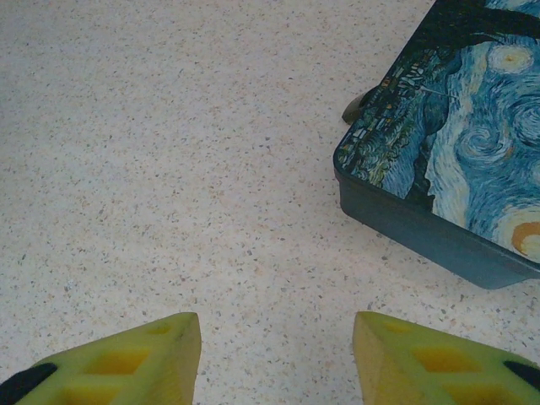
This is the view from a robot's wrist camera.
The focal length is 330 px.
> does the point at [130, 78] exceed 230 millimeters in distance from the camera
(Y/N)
Y
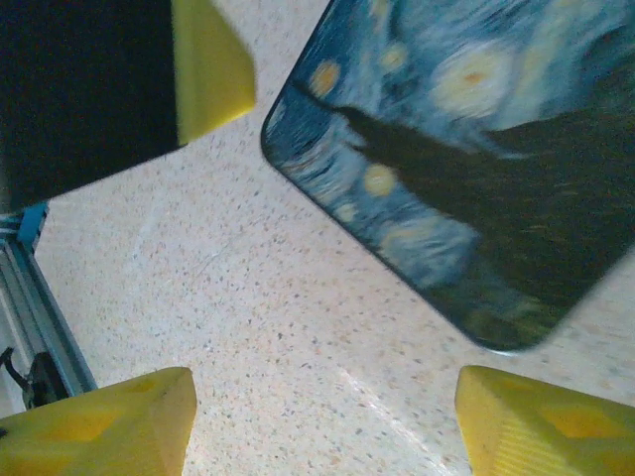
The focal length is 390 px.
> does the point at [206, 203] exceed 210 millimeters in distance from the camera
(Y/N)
Y
